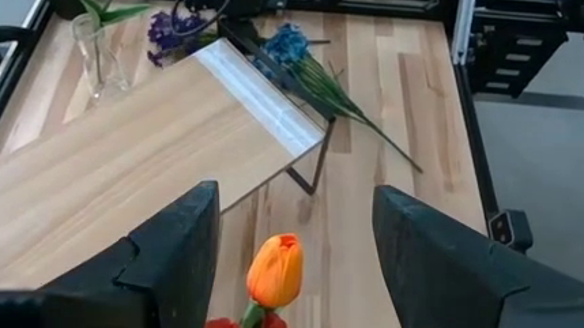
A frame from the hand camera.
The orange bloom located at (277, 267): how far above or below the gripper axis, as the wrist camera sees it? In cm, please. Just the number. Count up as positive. -12.9
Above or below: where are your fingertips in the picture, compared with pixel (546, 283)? above
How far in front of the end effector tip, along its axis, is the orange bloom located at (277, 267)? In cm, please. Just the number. 14.6
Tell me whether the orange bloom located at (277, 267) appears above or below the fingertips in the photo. below
